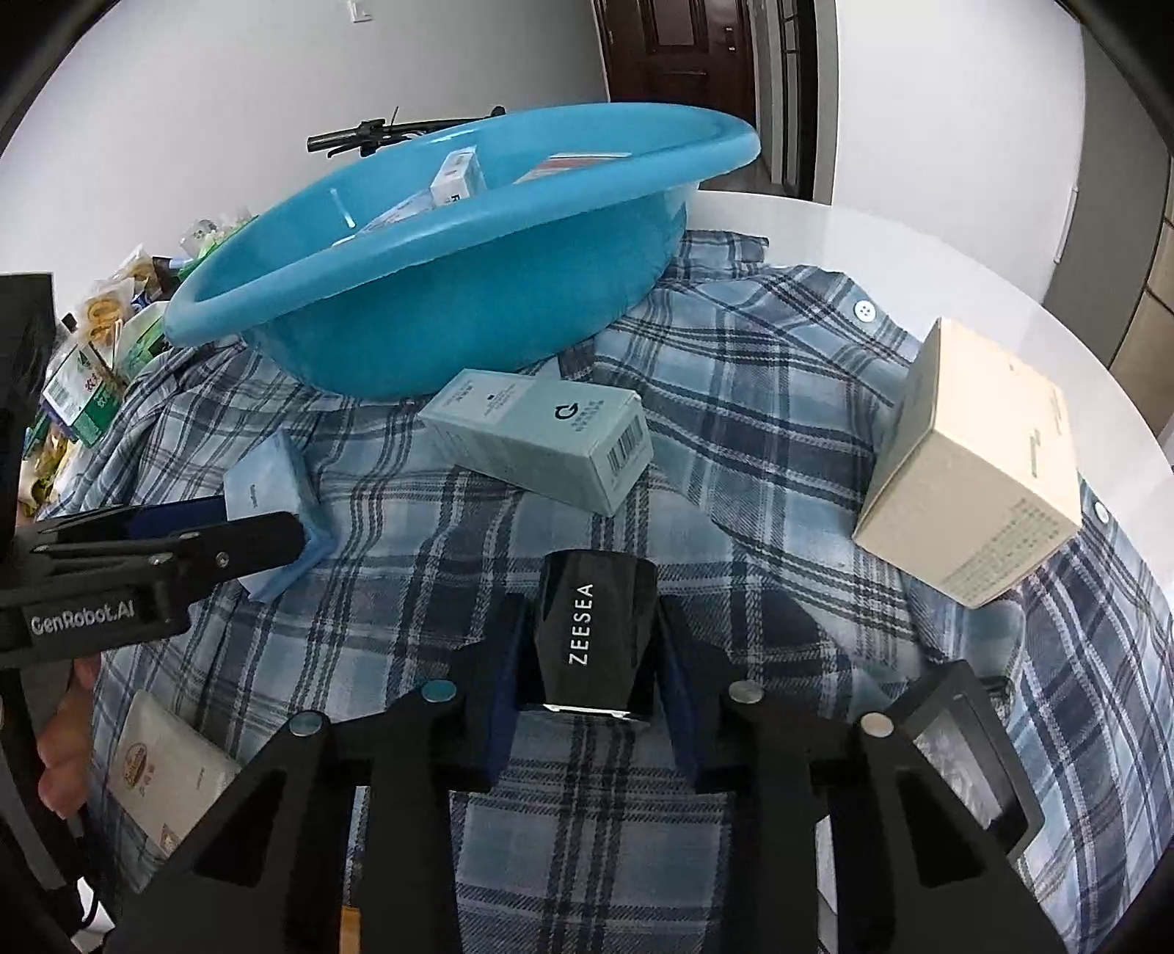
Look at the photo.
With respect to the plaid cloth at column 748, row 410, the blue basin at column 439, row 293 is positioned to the left in the frame.
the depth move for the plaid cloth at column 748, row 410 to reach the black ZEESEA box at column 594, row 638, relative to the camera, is closer
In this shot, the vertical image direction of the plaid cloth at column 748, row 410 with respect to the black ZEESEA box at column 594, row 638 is up.
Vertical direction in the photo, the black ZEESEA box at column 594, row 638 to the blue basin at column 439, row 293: up.
